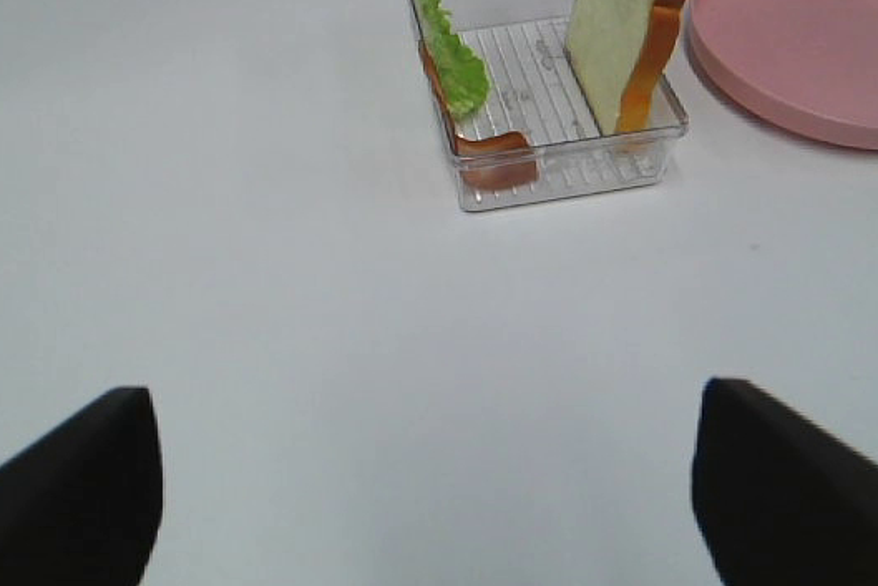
**Question:** How far in the gripper's pointing direction does the lettuce near (463, 73) lie beyond the fingertips, in centimeters?
**Answer:** Roughly 43.1 cm ahead of the tips.

**Question:** how far r the fingers from the bread near (621, 37)
Report lengths in centimeters.
**Answer:** roughly 39.5 cm

**Question:** Tell me which way, left or right, the TCP should go for the lettuce near (463, 73).
**Answer:** Pretty sure it's right.

